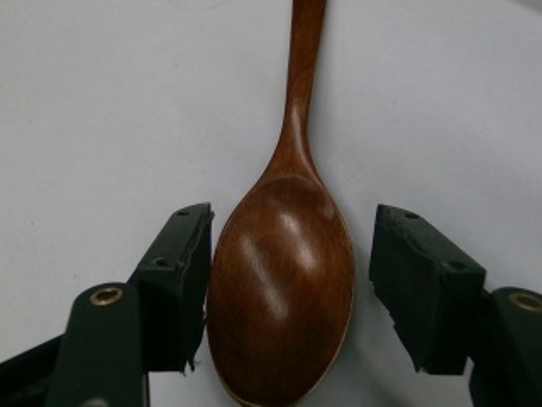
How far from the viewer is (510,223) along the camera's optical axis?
113 millimetres

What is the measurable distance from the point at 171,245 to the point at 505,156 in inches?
4.32

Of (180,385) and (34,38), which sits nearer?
(180,385)

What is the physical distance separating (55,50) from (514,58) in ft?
0.64

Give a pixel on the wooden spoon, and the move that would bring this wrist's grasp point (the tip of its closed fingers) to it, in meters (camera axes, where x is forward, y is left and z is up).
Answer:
(282, 280), offset (-0.030, 0.002, -0.011)

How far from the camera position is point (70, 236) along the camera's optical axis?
129 mm

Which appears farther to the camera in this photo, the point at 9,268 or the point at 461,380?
the point at 9,268

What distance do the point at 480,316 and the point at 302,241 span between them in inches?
1.47

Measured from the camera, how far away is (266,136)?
13.6cm

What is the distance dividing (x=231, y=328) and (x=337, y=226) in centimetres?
3.5

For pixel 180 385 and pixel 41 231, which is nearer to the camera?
pixel 180 385

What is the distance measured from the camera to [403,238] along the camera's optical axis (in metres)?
0.08

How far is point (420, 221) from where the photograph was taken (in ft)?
0.28

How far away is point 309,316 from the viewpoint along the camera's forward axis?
81 mm

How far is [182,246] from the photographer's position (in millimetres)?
74

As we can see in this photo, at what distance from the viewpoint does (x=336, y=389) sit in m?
0.10

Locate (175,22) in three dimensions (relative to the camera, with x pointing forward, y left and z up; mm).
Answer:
(166, 44, 82)

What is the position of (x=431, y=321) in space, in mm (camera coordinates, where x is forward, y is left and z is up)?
(67, -29, -21)
